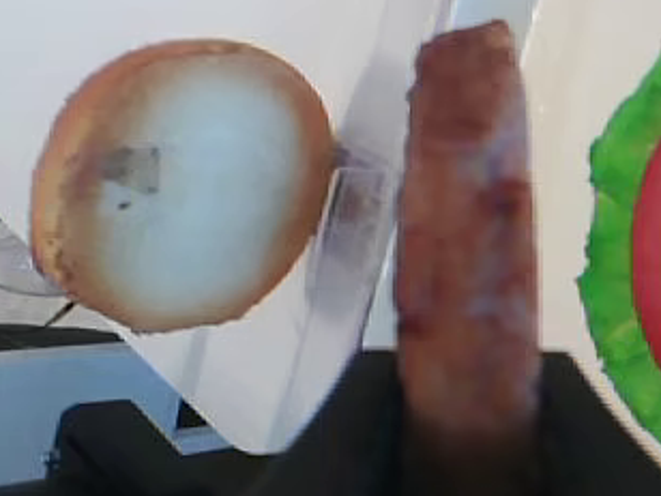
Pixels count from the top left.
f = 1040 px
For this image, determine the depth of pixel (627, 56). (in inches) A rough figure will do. It's 10 inches away.
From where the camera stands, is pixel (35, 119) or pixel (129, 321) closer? Pixel (129, 321) is nearer.
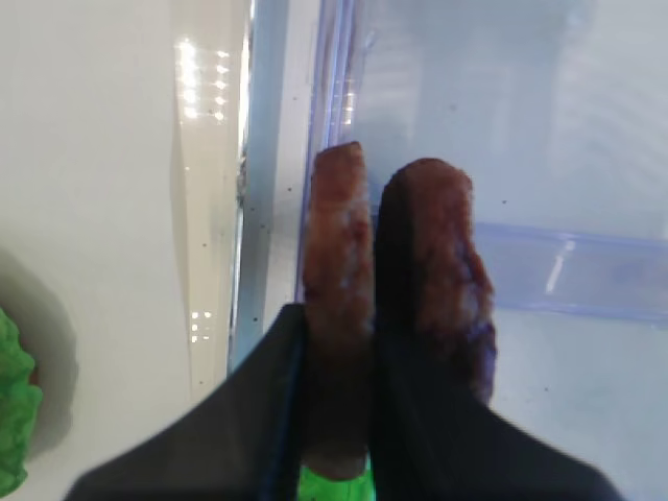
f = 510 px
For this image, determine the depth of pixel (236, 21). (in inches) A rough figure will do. It's 7 inches away.
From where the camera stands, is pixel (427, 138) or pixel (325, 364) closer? Pixel (325, 364) is nearer.
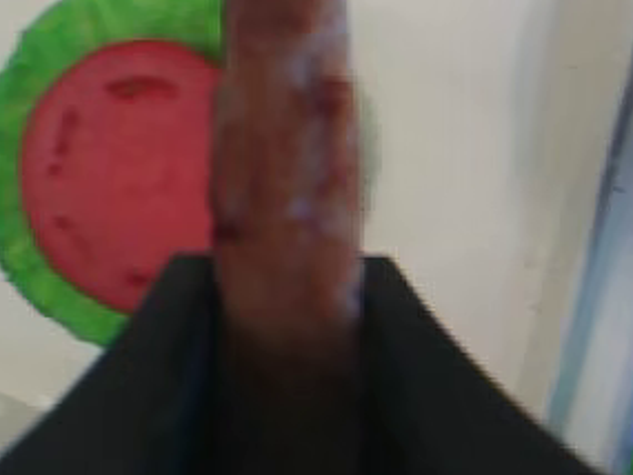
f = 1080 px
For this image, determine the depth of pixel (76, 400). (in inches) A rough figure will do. It's 3 inches away.
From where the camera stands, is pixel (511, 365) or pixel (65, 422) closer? Pixel (65, 422) is nearer.
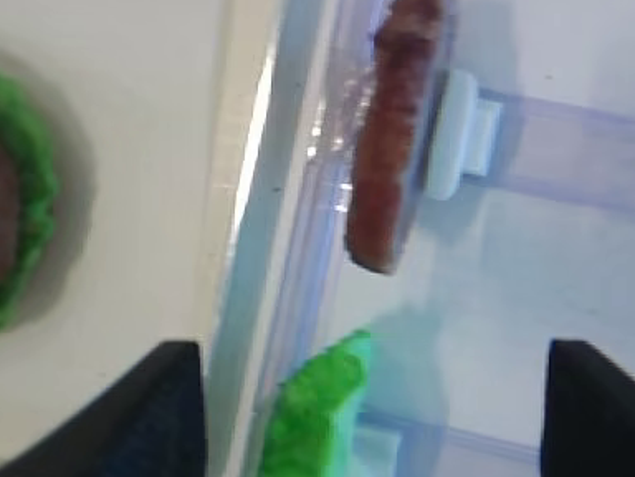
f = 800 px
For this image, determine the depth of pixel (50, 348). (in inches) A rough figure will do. It's 13 inches away.
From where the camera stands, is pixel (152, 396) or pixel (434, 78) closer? Pixel (152, 396) is nearer.
